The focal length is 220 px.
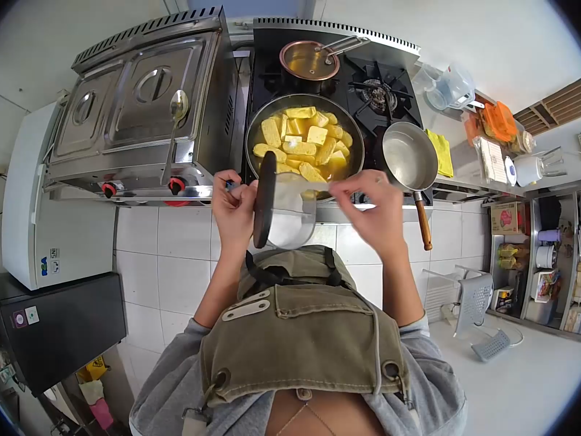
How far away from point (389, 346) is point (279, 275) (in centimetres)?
27.6

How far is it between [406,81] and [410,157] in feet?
1.151

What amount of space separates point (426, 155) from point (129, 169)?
919 mm

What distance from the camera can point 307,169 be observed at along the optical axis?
53.3 centimetres

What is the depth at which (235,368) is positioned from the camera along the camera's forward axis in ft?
0.546

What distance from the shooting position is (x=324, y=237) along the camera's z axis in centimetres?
141.7

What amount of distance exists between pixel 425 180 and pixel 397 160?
0.353ft

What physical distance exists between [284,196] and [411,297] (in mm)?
280

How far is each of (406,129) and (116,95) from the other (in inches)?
32.28

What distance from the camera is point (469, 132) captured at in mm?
881

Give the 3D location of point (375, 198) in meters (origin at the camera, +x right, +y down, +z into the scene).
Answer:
(0.099, -0.022, 0.244)

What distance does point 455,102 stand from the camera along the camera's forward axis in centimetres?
65.3

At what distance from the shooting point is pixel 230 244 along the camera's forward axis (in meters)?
0.314

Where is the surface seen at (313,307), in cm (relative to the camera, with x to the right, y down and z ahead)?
(2.8, 10.6, 24.8)

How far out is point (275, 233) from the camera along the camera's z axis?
38.7cm

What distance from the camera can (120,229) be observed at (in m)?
1.300

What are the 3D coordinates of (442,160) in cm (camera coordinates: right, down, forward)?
(59.0, -21.7, 69.1)

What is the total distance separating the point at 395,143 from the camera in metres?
0.604
